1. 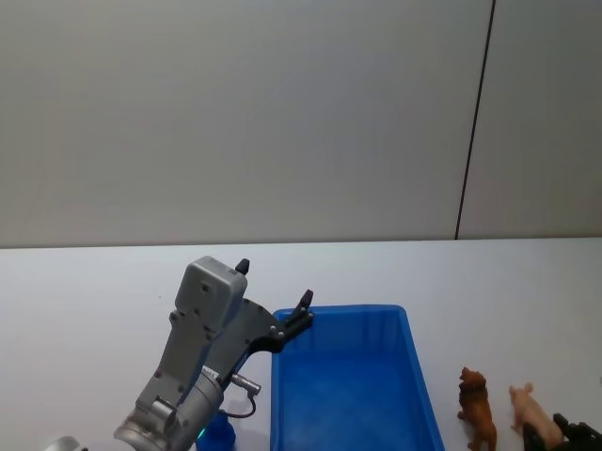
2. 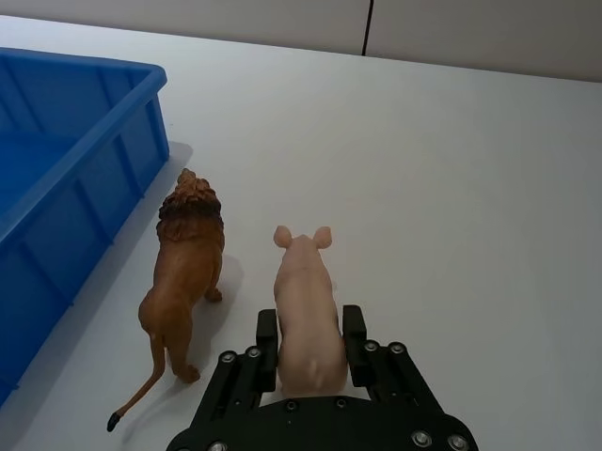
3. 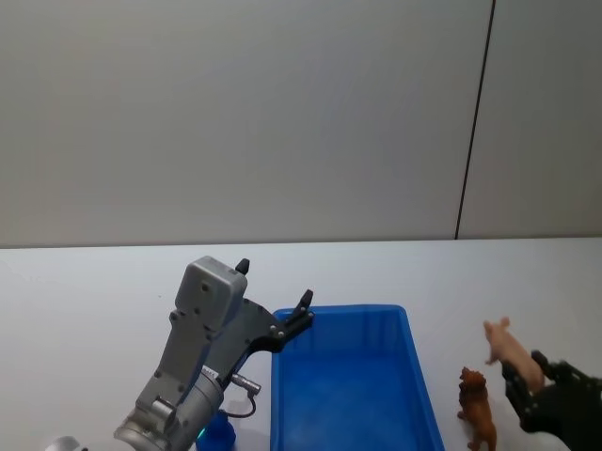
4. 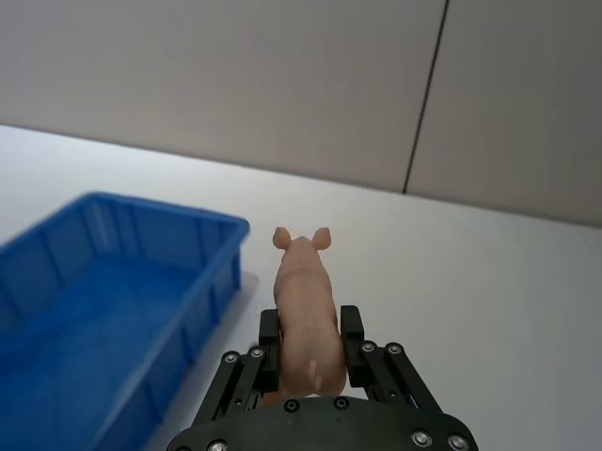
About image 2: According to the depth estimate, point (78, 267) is 22 cm from the camera.
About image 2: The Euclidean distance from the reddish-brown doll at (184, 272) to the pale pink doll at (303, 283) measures 5 cm.
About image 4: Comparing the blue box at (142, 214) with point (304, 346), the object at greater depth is the blue box at (142, 214).
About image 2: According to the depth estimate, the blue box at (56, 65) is 27 cm from the camera.
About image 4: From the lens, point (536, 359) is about 32 cm away.
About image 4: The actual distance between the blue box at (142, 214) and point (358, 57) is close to 33 cm.
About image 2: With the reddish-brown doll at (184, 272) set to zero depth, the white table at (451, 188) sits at 13 cm.
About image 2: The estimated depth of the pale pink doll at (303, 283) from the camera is 17 cm.
